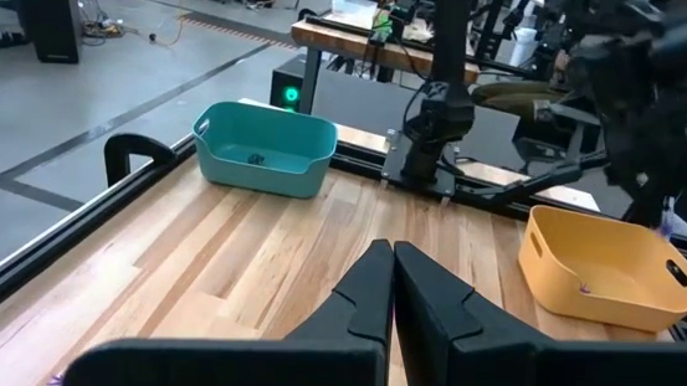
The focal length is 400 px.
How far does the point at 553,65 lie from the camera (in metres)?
1.643

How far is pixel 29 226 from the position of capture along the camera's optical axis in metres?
1.636

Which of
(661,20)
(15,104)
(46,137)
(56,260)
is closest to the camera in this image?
(661,20)

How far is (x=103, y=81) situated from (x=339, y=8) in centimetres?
197.6

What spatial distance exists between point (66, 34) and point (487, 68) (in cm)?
305.7

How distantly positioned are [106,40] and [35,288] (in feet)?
13.064

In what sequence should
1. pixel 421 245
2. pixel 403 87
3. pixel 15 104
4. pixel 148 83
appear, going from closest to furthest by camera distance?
pixel 421 245 → pixel 403 87 → pixel 15 104 → pixel 148 83

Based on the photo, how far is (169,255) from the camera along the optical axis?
47.4 cm

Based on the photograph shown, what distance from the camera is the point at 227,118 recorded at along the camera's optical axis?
26.44 inches

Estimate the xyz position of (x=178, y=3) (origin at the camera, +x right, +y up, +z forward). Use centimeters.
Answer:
(-206.3, 237.9, 507.2)

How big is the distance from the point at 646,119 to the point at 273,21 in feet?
17.179

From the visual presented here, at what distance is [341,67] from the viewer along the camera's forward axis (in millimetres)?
1756

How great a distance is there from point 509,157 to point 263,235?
1411mm

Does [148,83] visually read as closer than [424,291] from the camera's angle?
No

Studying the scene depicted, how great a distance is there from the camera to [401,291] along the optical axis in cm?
8.4

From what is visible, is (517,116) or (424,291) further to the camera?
(517,116)

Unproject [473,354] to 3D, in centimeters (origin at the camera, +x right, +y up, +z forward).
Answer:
(1.7, -2.1, 5.2)

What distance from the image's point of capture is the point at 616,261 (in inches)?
22.60

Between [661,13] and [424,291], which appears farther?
[661,13]

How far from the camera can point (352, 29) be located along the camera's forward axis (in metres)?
1.727

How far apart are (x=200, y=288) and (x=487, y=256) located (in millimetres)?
389

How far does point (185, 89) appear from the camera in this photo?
305.1 centimetres

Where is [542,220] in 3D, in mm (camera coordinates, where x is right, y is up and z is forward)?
(280, -39, 554)
